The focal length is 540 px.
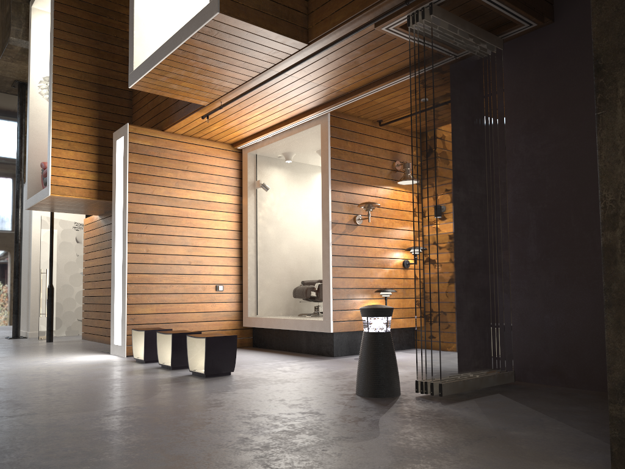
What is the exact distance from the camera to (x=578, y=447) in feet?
8.87

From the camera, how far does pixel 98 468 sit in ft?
8.04

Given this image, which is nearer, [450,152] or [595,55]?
[595,55]

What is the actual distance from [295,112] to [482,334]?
3.82 meters

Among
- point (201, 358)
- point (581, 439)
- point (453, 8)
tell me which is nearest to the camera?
point (581, 439)

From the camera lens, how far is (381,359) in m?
4.10

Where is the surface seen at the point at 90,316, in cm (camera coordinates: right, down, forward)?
(-402, 100, 977)

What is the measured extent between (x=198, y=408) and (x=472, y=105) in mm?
3160

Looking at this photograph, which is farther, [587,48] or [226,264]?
[226,264]

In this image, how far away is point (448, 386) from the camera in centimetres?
399

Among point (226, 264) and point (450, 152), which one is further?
point (226, 264)

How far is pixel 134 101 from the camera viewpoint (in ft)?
27.4

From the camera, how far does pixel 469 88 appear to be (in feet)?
14.4

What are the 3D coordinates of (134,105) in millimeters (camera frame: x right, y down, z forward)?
(-2749, -2403, 8354)

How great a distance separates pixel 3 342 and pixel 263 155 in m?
5.83

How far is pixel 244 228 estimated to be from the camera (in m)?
8.12

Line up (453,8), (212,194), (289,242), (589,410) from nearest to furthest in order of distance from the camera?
(589,410) → (453,8) → (212,194) → (289,242)

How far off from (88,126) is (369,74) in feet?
15.1

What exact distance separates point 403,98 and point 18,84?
8478 millimetres

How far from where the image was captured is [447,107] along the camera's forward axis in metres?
4.18

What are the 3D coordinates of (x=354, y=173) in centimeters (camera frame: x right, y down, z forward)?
(53, -112, 690)

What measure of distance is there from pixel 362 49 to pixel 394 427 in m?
3.51

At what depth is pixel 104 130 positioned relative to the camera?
816cm
